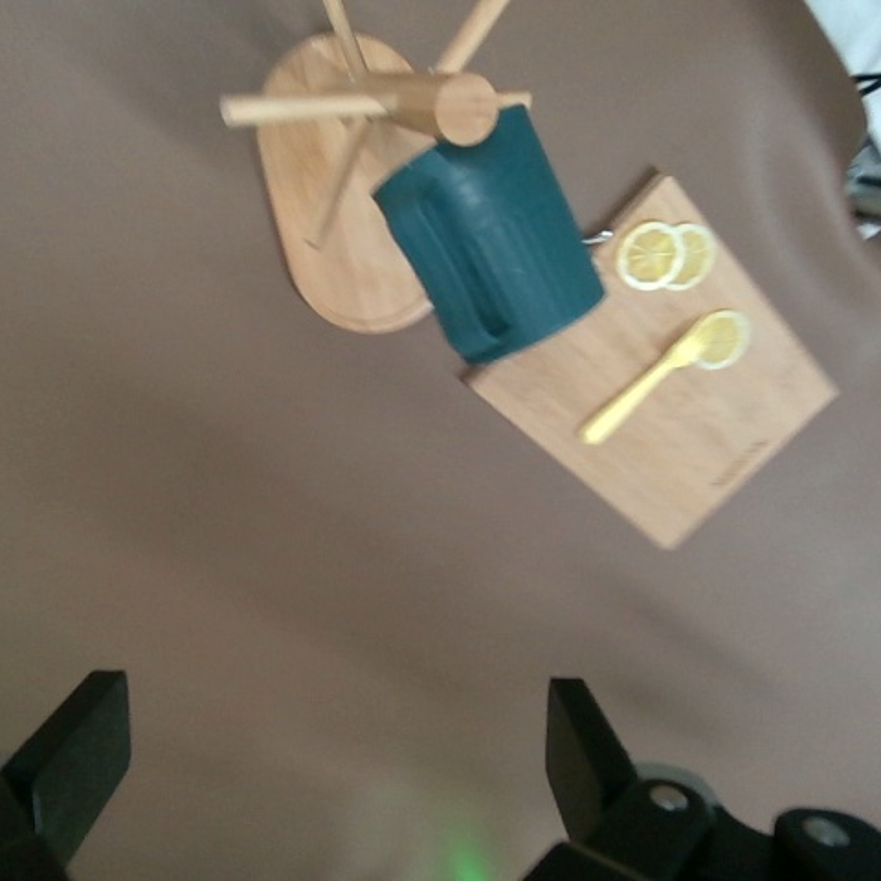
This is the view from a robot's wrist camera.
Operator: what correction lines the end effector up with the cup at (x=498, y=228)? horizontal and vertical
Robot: right: 58 millimetres and up: 142 millimetres
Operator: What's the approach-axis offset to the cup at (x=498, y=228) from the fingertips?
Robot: about 148 millimetres
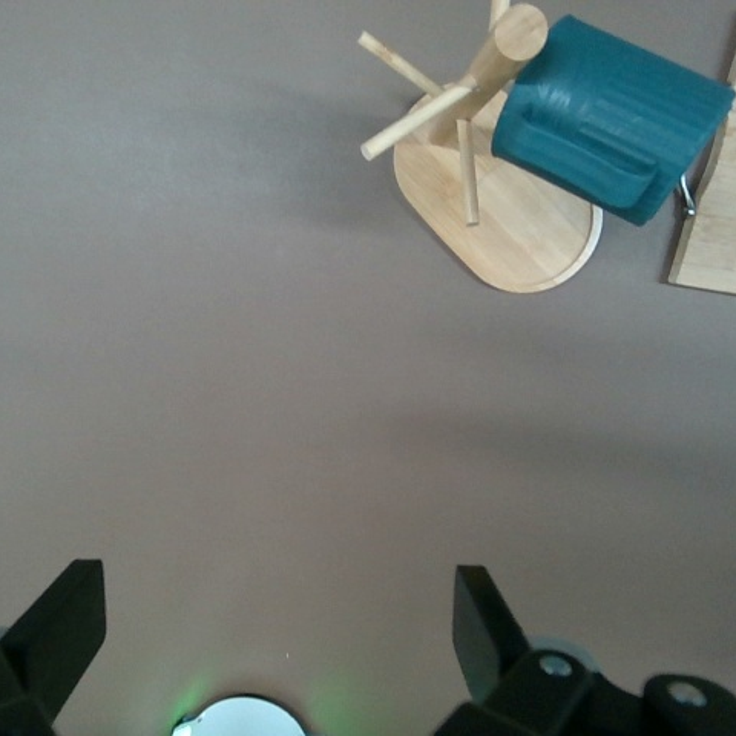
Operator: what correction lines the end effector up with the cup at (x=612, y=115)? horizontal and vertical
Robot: right: 156 millimetres and up: 179 millimetres
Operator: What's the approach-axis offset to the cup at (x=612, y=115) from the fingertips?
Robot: about 145 millimetres
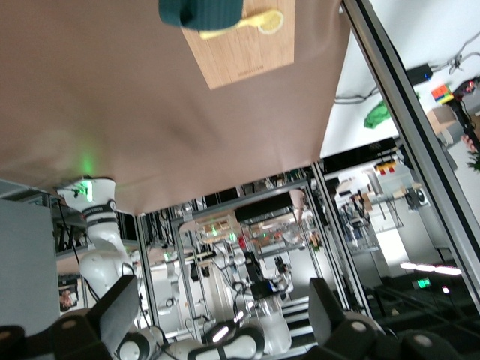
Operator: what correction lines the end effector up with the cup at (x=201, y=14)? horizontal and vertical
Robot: left: 25 millimetres and up: 198 millimetres
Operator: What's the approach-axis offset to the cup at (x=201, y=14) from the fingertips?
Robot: about 99 millimetres
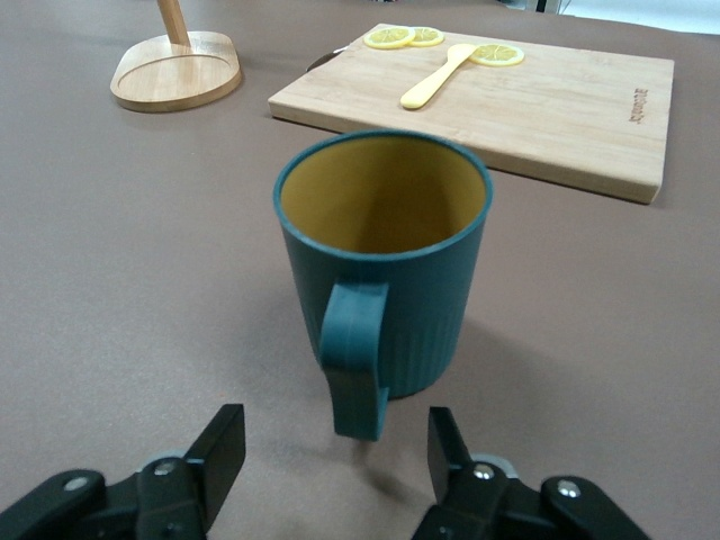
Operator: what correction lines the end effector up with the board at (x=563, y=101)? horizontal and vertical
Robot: right: 185 millimetres and up: 194 millimetres
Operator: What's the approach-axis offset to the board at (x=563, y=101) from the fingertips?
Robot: about 233 millimetres
